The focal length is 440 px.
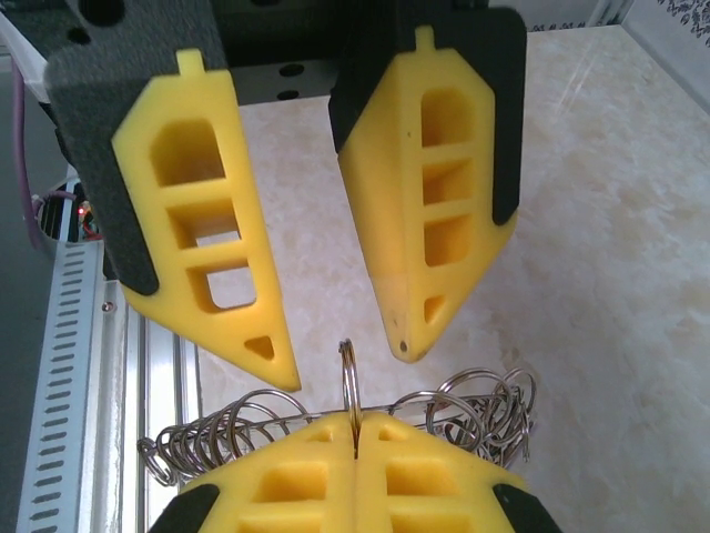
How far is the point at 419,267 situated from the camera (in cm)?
9.0

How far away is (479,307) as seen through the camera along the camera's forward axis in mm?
421

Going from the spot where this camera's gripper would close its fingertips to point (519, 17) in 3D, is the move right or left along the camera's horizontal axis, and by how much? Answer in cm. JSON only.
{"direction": "right", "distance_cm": 3.0}

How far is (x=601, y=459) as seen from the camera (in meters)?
0.35

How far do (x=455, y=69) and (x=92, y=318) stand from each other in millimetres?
410

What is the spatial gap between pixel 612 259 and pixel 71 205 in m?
0.58

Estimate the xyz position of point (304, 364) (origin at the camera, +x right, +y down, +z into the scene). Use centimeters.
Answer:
(-4.4, 8.1, 38.0)

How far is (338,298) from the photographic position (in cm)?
41.7

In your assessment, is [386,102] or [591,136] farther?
[591,136]

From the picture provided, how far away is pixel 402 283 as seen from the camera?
9.4cm

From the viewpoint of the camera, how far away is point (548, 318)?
419 millimetres

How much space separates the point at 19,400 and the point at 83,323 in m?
0.07

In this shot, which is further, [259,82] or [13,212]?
[13,212]

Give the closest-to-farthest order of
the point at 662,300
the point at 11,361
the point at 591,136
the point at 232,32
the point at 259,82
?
the point at 232,32, the point at 259,82, the point at 11,361, the point at 662,300, the point at 591,136

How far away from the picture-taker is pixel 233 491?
6.2 cm

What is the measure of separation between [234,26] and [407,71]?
0.134 feet

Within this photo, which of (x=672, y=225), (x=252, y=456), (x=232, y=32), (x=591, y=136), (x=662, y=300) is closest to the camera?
(x=252, y=456)

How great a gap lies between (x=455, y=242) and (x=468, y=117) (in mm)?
26

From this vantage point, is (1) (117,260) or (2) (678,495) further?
(2) (678,495)

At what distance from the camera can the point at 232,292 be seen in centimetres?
40.7

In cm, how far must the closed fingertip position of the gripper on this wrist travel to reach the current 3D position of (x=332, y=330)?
30.7

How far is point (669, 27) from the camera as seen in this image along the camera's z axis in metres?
0.68

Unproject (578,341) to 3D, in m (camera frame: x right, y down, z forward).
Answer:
(0.210, 0.066, 0.407)

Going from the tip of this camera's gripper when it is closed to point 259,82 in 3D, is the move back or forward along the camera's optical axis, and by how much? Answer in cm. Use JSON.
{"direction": "forward", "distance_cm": 2.2}

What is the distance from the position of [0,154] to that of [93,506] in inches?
15.84

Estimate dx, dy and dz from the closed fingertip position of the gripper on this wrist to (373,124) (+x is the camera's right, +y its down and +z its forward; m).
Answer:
(0.003, -0.067, 0.002)

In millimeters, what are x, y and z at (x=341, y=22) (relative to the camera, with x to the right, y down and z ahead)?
(-3, -56, 98)
